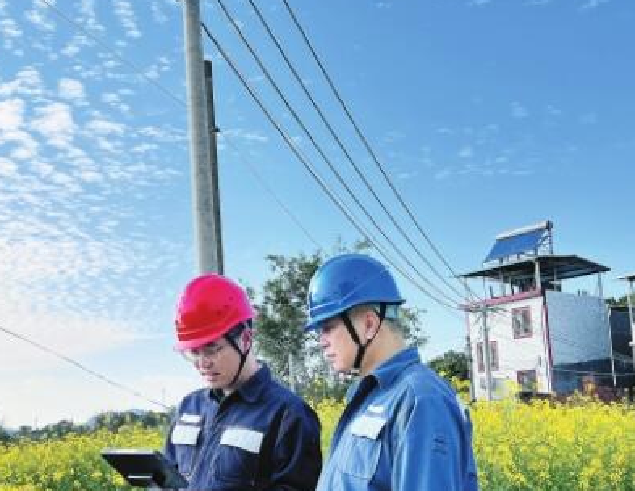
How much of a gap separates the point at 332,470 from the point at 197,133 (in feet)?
18.9

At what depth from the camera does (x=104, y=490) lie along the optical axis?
31.9 feet

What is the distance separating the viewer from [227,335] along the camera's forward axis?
258cm

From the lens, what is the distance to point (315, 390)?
16.8m

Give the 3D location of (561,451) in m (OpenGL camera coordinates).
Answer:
(1.61, -1.37, -6.45)

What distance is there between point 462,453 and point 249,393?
0.73 metres

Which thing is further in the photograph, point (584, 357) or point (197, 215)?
point (584, 357)

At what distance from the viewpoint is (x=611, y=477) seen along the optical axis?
636 cm

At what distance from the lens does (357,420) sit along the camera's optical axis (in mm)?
2231

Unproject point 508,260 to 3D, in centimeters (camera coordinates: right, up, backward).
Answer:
(621, -52, -3194)

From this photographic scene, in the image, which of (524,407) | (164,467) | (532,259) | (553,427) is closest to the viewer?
(164,467)

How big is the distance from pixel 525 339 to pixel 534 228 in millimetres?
3770

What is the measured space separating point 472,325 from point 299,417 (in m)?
31.0

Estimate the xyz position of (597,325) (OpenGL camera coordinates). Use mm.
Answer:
(9156, -2660, -32319)

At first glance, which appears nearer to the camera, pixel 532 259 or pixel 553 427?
pixel 553 427

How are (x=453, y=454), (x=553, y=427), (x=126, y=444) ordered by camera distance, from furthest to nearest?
(x=126, y=444) → (x=553, y=427) → (x=453, y=454)

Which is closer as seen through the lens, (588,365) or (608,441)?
(608,441)

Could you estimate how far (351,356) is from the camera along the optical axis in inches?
88.9

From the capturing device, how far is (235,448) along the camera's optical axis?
2568 mm

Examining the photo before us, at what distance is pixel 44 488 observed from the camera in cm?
974

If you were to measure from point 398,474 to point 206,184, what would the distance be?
576cm

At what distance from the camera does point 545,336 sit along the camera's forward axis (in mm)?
30456

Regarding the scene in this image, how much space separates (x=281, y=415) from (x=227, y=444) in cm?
17
